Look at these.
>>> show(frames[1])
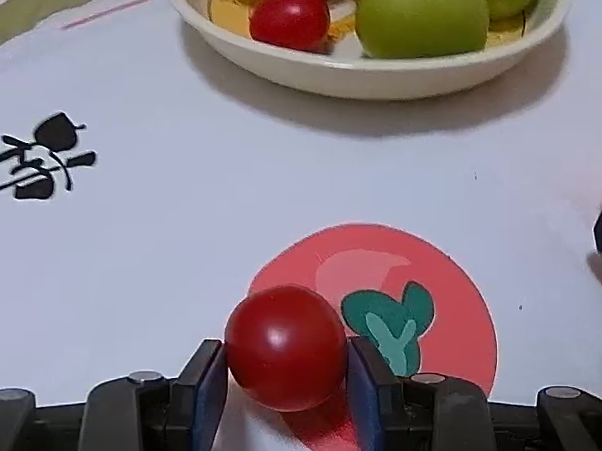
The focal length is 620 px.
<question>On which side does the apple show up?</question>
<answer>right</answer>
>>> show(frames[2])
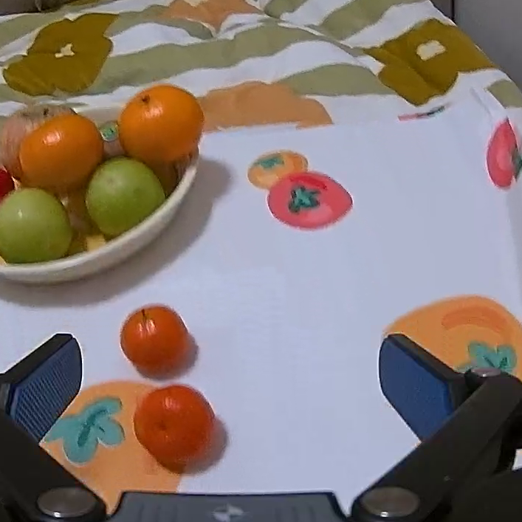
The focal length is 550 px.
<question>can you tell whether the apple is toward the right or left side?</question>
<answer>left</answer>
